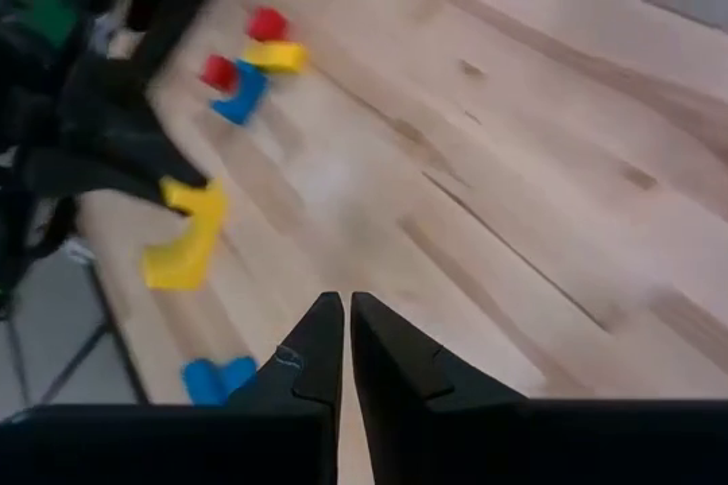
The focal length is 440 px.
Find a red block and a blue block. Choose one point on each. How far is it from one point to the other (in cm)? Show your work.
Red block: pixel (267, 24), depth ≈ 45.1 cm
Blue block: pixel (235, 108), depth ≈ 46.2 cm
Difference across the image ≈ 9.1 cm
Depth difference = 46.2 - 45.1 = 1.1 cm
Total distance = √(difference across the image² + depth difference²) = √(9.1² + 1.1²) = 9.2 cm
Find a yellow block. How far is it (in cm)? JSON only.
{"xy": [277, 55], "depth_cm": 44.7}
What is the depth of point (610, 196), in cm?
27.4
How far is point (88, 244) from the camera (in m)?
0.609
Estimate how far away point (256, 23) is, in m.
0.456
